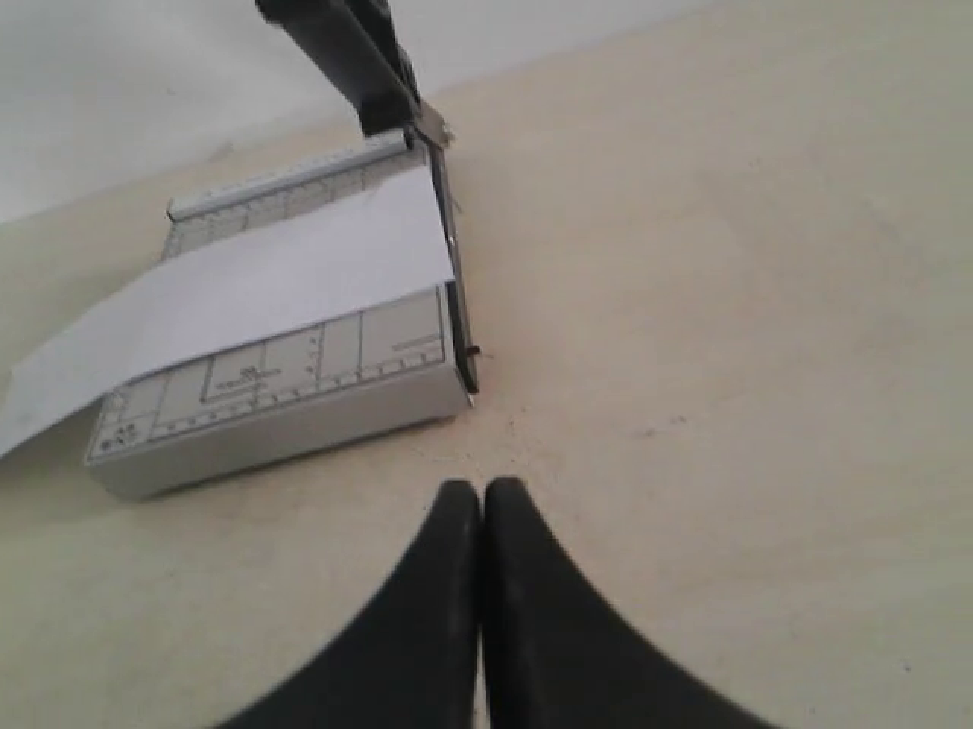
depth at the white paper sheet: 40.8 centimetres
